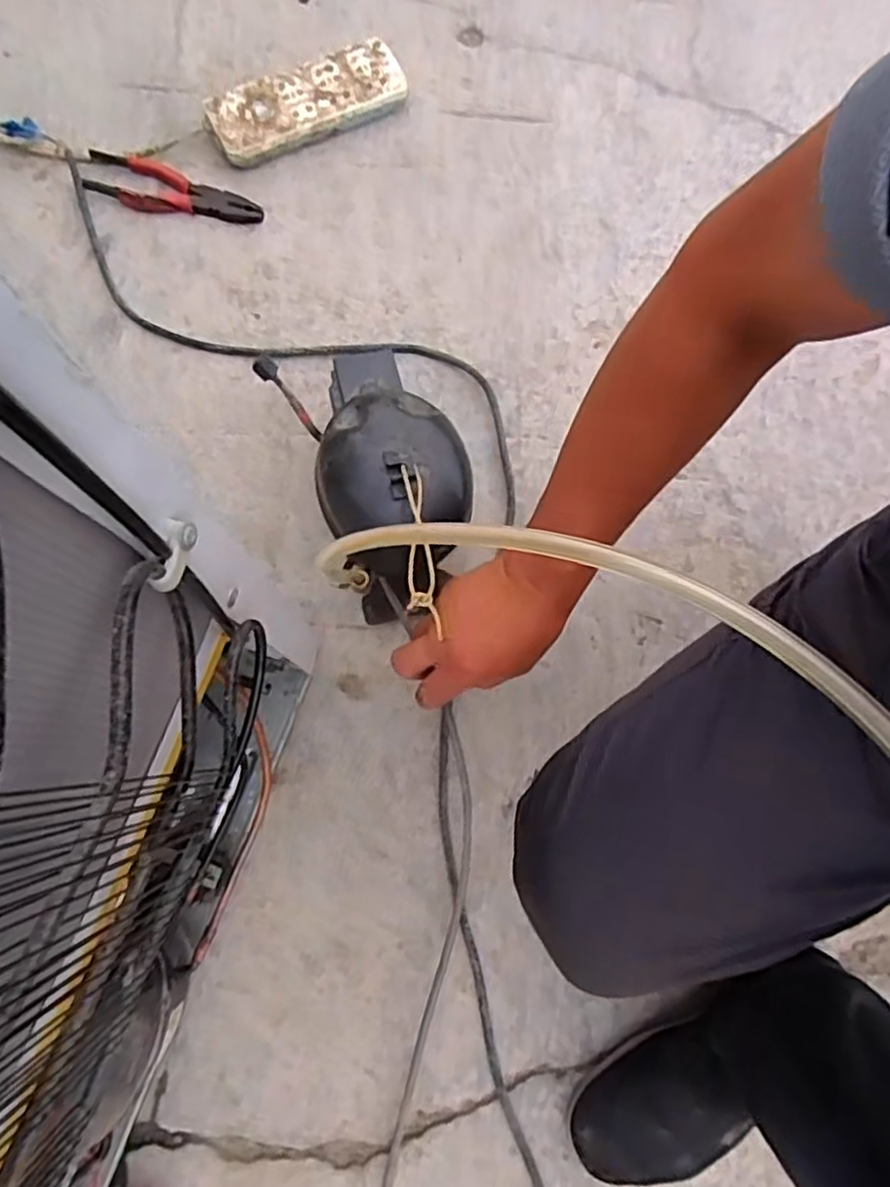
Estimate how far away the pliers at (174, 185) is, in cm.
75.6
